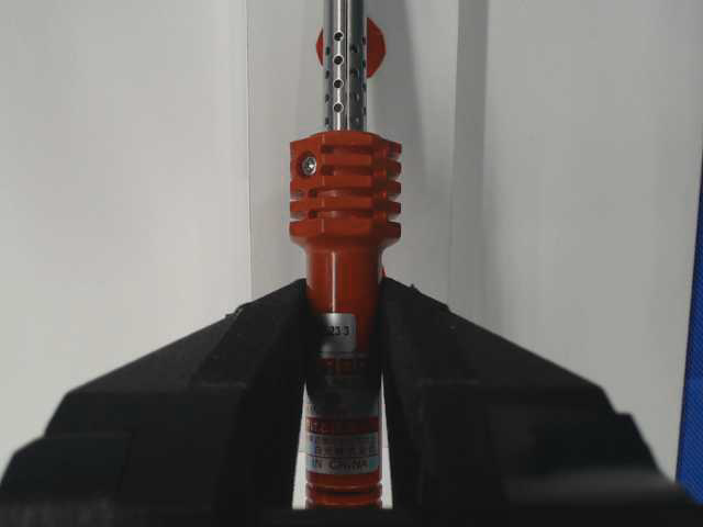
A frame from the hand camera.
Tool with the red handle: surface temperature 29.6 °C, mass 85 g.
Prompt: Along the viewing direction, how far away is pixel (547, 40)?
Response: 0.204 m.

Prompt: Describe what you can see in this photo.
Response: A black gripper holds a tool with a red-orange plastic handle and a perforated metal tube. Behind it is a pale, whitish surface with shadowed vertical edges, and a strip of blue shows along the right side.

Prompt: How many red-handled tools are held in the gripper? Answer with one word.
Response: One

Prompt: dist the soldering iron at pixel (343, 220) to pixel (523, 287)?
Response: 0.092 m.

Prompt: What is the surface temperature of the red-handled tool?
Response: The surface temperature of the red-handled tool is 29.6 °C.

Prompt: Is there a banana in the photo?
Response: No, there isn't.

